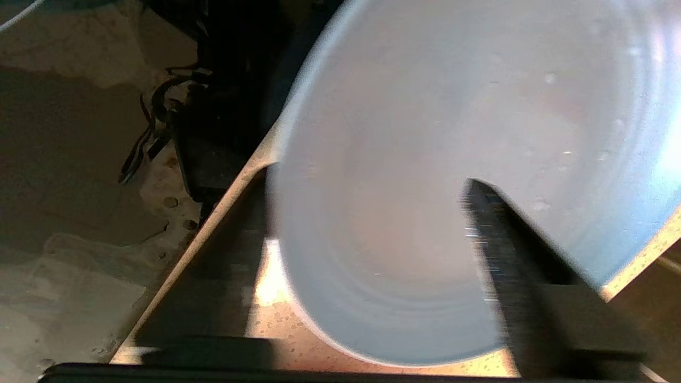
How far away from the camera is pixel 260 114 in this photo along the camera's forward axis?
0.439ft

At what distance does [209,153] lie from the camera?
0.434 feet
